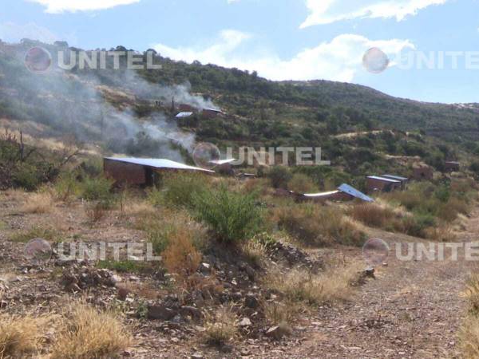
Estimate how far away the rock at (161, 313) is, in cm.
652.3
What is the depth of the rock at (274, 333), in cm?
646.1
